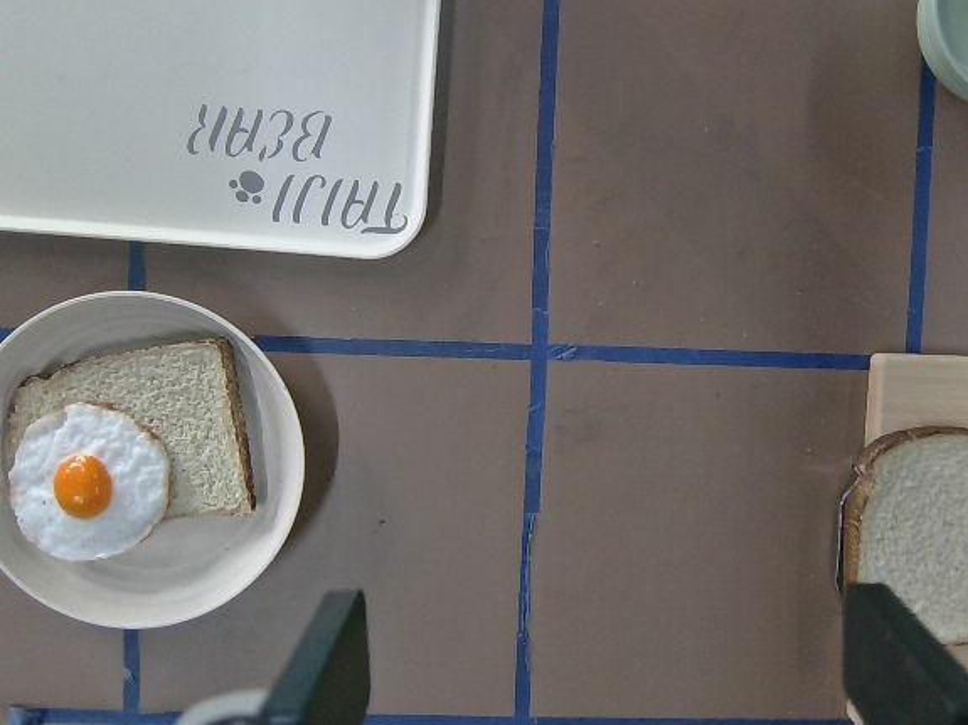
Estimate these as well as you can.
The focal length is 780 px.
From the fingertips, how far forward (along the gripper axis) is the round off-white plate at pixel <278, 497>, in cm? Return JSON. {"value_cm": 30.7}
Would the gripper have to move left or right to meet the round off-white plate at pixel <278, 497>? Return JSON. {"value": "left"}
